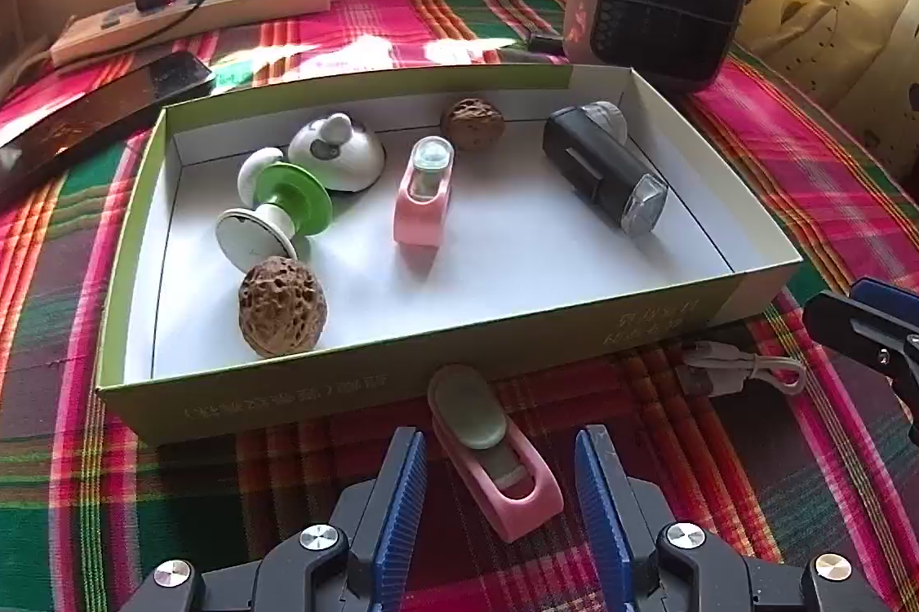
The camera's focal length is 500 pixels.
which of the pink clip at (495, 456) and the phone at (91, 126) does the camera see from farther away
the phone
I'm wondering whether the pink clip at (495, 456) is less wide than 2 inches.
yes
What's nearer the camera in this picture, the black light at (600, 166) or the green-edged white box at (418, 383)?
the green-edged white box
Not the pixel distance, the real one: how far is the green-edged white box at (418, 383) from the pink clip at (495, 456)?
32 millimetres
